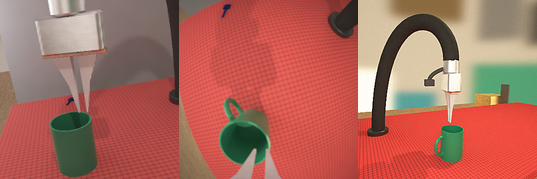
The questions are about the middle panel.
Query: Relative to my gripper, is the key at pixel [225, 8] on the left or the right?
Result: Left.
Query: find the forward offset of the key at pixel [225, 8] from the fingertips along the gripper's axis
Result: Looks like 104 mm.
